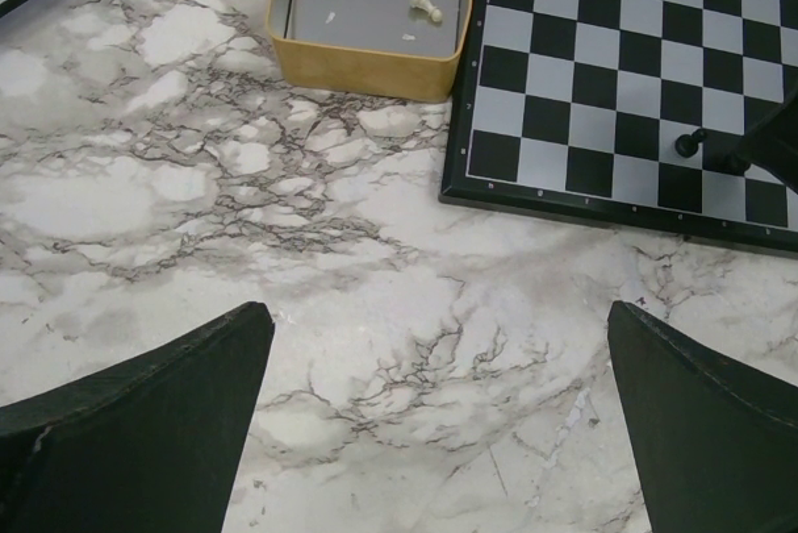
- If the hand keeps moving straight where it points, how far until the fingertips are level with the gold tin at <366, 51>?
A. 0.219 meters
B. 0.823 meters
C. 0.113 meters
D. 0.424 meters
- A. 0.219 meters
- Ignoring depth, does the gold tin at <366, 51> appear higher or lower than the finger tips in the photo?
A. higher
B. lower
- A. higher
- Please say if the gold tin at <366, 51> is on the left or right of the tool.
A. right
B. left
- B. left
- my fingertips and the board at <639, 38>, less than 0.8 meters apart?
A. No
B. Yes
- B. Yes
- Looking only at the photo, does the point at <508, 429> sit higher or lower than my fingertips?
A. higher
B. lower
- B. lower
